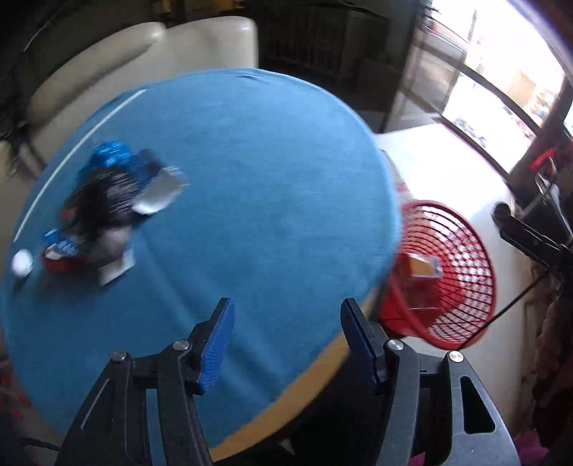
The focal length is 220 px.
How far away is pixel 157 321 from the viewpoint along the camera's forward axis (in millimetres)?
166

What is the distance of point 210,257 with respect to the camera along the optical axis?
197 millimetres

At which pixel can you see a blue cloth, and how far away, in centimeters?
(258, 172), 24.8 centimeters

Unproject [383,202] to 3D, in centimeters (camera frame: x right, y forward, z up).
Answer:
(11.2, 23.3, 5.0)

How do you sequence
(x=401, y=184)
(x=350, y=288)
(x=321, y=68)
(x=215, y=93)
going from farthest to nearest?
(x=321, y=68)
(x=401, y=184)
(x=215, y=93)
(x=350, y=288)

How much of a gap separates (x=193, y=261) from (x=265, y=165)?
142 mm

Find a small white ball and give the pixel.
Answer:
[22, 262]

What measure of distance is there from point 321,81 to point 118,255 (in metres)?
2.127

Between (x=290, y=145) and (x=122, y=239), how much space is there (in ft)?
0.763

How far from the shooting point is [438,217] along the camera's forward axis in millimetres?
318

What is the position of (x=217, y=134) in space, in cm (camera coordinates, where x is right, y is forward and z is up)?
(-10.3, 28.8, 16.7)

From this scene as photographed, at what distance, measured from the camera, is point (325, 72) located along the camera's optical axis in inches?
56.12

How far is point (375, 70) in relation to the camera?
1.251 metres

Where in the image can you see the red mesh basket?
(465,251)

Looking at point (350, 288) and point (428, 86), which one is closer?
point (350, 288)

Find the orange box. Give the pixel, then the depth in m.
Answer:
[419,265], 0.341 m

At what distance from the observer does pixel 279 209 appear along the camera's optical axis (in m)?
0.224

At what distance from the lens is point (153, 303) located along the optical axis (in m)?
0.174

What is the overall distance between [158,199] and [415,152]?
61.73 inches

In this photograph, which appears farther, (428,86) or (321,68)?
(321,68)

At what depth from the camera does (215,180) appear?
0.794 ft
